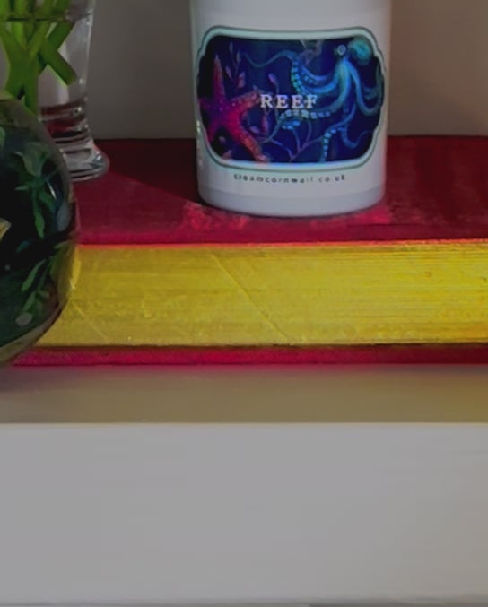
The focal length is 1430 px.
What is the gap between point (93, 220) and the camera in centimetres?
46

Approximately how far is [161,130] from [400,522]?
0.77ft

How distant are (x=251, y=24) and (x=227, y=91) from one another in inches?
0.9

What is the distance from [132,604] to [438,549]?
93mm

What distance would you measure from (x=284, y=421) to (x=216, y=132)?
0.11 meters

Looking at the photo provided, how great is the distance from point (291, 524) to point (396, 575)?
3cm

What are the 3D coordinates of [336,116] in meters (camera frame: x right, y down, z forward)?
(0.03, -0.06, 0.45)

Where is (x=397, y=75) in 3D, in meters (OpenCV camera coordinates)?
(0.06, -0.09, 0.58)

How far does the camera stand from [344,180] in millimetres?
462

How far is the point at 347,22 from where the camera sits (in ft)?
1.48

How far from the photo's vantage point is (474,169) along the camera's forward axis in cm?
52

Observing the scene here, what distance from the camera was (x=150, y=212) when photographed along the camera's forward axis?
1.55 feet

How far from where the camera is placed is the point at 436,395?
43 centimetres

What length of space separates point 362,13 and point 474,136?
14 centimetres

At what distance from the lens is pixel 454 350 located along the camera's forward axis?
45cm

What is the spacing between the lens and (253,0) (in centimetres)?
45

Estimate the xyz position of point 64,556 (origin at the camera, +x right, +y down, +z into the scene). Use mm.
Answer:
(-51, 71, 410)

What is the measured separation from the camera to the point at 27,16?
493 mm
